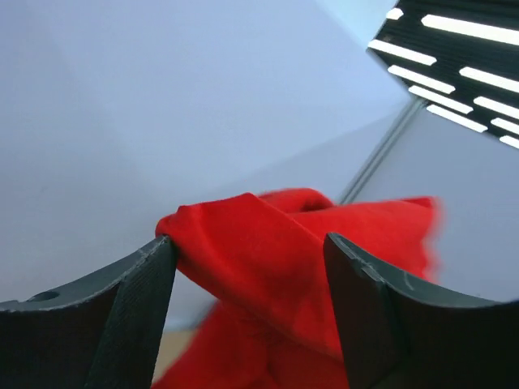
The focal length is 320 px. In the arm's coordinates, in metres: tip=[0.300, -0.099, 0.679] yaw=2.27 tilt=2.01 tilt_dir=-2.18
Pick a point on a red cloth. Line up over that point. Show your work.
Red cloth: pixel (251, 249)
Spot straight below the gripper: (253, 235)
Error right in the picture ≈ 0.000 m
Error up in the picture ≈ -0.011 m
Picture right, in the arm's axes = (cos(yaw), sin(yaw)) = (cos(2.27), sin(2.27)) = (-0.644, 0.765)
Picture up, in the arm's axes = (-sin(yaw), cos(yaw)) = (-0.765, -0.644)
Move = error right * picture right + error up * picture up = 0.000 * (-0.644, 0.765) + (-0.011) * (-0.765, -0.644) = (0.008, 0.007) m
Goal = tip + move = (0.300, -0.099) + (0.008, 0.007) = (0.308, -0.092) m
Length of the move = sqrt(0.008^2 + 0.007^2) = 0.011 m
Lined up before moving (within 0.02 m)? 0.011 < 0.02, so yes
